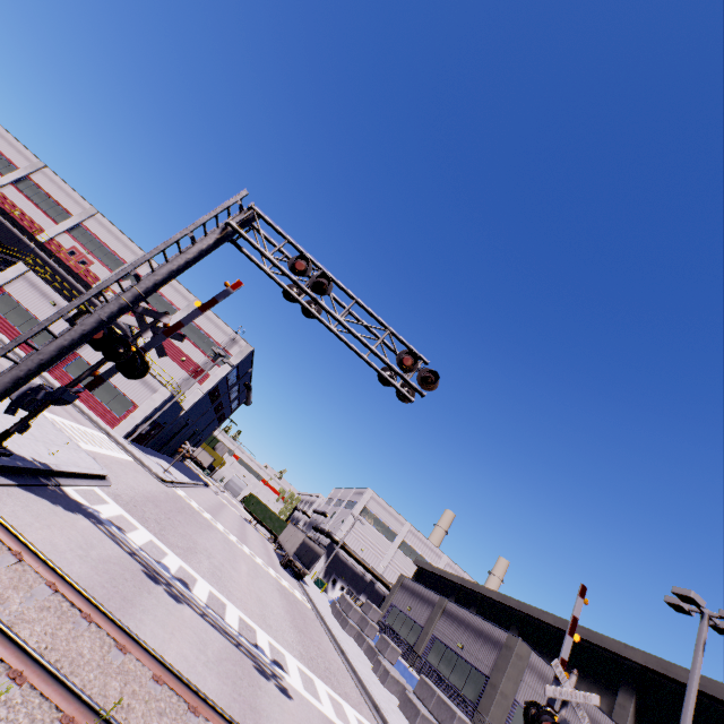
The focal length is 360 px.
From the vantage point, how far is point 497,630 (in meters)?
22.0

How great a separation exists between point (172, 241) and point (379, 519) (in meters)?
55.2

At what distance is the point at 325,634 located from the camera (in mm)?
23266

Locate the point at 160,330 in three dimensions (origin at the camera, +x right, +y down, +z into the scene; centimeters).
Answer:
(-606, -93, 1086)

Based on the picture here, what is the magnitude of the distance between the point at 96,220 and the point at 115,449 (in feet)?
106

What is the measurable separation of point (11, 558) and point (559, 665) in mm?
14158

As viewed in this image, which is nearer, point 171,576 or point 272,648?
point 171,576

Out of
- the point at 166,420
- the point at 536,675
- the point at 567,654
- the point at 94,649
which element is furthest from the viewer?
the point at 166,420

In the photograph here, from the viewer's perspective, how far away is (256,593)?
18422mm

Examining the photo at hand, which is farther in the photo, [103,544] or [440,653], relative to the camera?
[440,653]

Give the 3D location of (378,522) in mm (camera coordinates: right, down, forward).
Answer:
(2564, 25025, 56594)

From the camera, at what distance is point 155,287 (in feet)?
31.8

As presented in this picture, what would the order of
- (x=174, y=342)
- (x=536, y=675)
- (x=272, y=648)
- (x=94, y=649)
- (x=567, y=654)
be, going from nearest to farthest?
1. (x=94, y=649)
2. (x=567, y=654)
3. (x=272, y=648)
4. (x=536, y=675)
5. (x=174, y=342)

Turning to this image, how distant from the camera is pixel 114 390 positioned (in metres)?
30.1

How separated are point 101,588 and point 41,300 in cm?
3289

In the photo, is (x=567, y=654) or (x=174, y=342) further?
(x=174, y=342)

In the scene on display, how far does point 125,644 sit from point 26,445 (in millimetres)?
8019

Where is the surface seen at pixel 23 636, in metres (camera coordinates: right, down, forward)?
(-4.47, 3.62, 4.78)

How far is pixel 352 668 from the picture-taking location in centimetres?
1939

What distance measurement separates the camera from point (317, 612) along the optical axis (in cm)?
2819

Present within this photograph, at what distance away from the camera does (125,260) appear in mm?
41500

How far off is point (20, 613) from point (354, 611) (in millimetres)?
31040

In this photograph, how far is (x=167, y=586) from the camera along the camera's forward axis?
10531 mm
